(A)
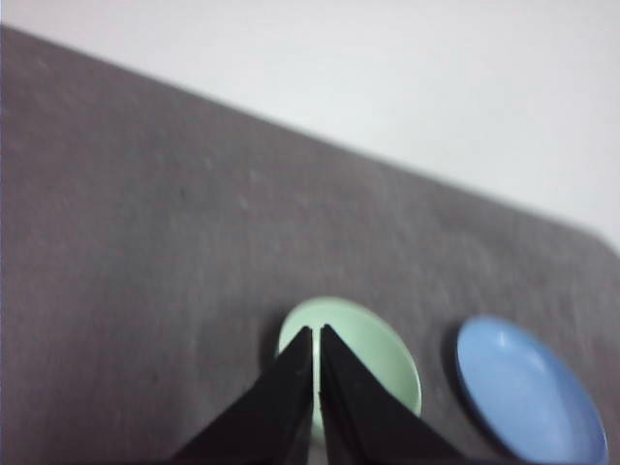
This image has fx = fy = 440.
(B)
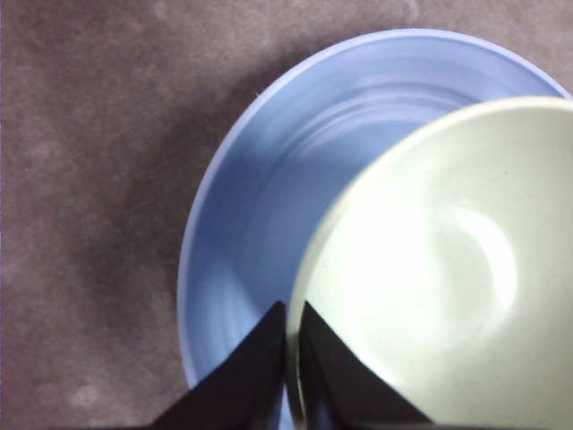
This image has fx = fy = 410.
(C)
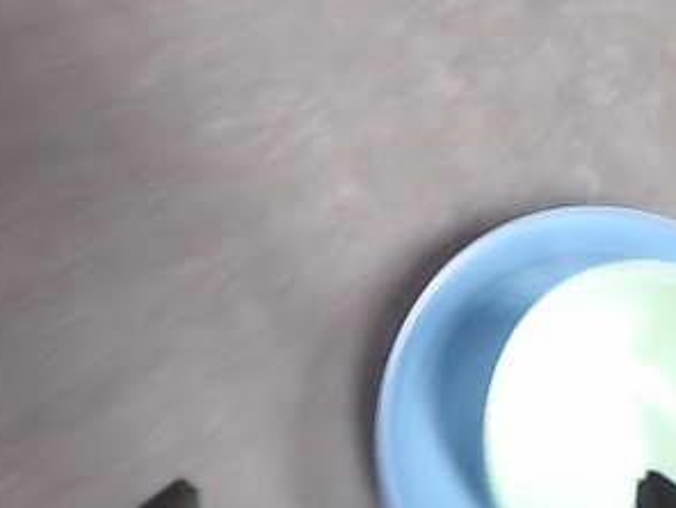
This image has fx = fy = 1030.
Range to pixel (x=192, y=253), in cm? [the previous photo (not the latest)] 13.7cm
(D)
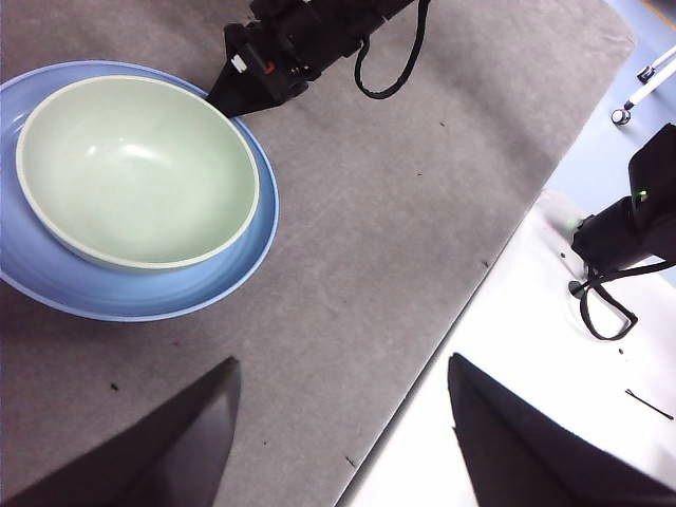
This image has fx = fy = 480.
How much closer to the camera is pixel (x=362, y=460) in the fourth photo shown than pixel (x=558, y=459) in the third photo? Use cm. 8.0cm
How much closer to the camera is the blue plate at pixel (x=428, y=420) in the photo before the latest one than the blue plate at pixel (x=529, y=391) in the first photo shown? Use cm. 14.2cm
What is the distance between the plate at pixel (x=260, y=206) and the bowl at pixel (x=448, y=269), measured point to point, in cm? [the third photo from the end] 7.9cm
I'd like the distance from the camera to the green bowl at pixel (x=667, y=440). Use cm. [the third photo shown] 42.3cm
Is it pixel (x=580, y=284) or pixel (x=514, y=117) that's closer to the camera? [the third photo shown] pixel (x=580, y=284)
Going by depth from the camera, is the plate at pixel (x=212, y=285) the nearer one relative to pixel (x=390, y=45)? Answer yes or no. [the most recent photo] yes
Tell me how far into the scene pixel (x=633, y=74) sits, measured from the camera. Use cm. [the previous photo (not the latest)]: 49.3cm
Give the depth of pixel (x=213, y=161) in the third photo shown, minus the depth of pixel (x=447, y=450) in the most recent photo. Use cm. 7.9cm
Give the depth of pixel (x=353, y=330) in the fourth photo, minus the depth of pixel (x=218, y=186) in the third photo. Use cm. -6.2cm
